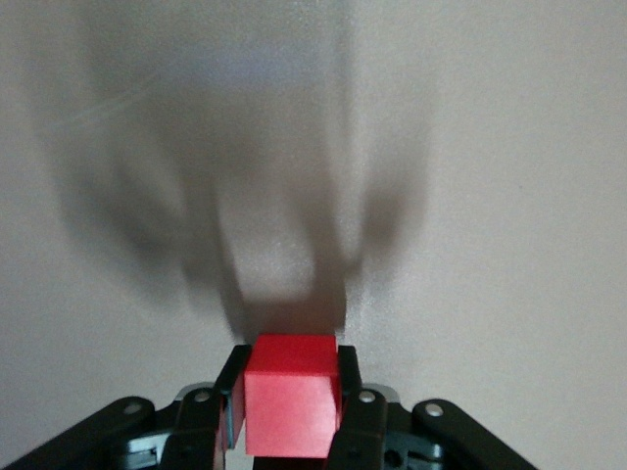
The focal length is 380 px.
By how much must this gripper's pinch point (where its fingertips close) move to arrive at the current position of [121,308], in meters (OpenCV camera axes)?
(-0.075, -0.032, 0.001)

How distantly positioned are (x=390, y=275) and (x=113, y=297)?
119 millimetres

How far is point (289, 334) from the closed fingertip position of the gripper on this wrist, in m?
0.02

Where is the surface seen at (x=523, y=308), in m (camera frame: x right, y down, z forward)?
(0.091, 0.031, 0.165)

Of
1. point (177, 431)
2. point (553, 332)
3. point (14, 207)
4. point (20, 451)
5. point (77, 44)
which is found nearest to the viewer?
point (177, 431)

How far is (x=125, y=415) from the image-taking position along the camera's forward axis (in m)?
0.10

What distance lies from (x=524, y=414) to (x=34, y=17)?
261mm

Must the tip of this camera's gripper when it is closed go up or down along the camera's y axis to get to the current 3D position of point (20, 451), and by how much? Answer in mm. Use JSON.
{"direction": "down", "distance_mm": 50}

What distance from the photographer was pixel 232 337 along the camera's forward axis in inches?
6.78

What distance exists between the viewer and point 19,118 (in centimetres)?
13.3

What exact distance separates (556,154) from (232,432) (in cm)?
15.0

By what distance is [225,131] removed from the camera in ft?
0.45

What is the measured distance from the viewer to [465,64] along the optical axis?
126 millimetres

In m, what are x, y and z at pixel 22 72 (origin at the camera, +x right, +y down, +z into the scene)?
(-0.100, -0.056, 0.128)

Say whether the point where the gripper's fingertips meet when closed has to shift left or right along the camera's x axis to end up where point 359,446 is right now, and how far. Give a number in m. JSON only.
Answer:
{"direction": "right", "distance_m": 0.020}

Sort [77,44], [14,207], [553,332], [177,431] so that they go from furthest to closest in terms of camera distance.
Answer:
[553,332] → [14,207] → [77,44] → [177,431]

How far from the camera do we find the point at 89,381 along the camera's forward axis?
7.14 inches

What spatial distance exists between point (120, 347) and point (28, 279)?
0.155 feet

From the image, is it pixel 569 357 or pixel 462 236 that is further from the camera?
pixel 569 357

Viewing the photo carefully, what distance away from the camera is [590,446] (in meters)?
0.19

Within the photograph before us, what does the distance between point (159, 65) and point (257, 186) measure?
0.172ft

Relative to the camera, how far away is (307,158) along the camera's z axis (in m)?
0.14

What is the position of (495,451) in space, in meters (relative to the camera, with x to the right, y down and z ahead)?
(0.044, 0.052, 0.092)

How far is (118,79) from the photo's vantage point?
12.9cm

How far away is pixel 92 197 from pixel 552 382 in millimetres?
220

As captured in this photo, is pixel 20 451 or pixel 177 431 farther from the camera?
pixel 20 451
